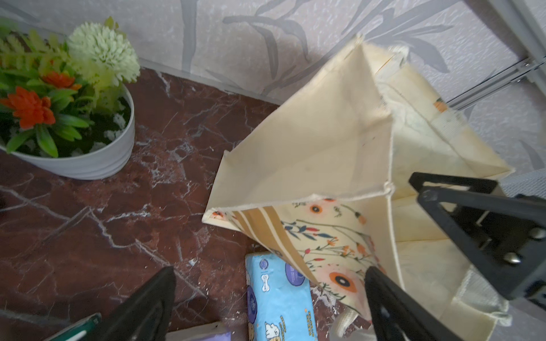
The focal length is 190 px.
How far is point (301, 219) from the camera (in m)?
0.193
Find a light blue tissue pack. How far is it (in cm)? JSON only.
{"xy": [281, 316], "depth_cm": 29.3}
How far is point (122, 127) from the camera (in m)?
0.257
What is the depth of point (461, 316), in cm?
17.3
